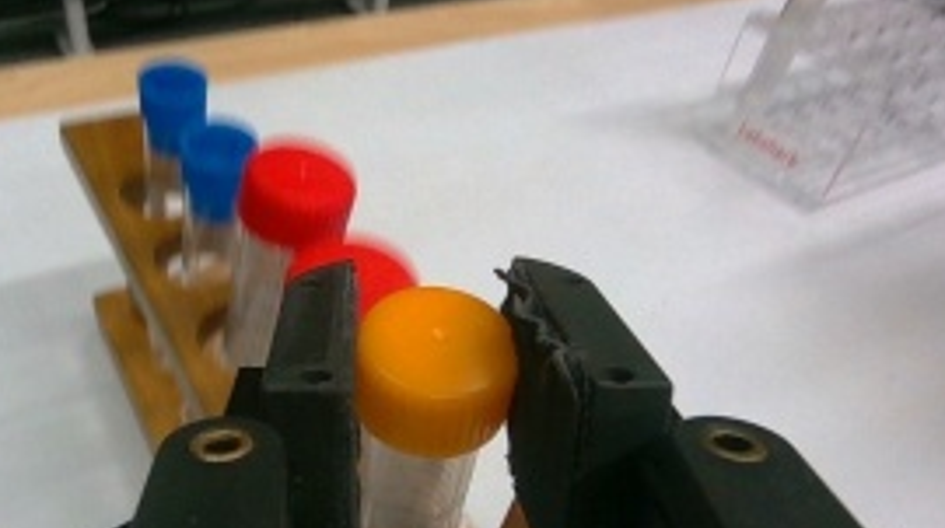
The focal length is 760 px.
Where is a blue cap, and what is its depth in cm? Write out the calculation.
Location: (218, 145)
Endpoints: (196, 213), (226, 120)
Apparent size = √((226 − 196)² + (213 − 120)²) = 98 px
Actual size ≈ 2.1 cm
Depth = focal length × actual size / apparent size = 760 × 2.1 / 98 = 16.3 cm
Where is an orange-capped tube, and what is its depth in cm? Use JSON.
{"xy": [435, 347], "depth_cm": 8.9}
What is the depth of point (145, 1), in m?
1.96
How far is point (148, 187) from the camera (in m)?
0.20
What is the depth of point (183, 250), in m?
0.18
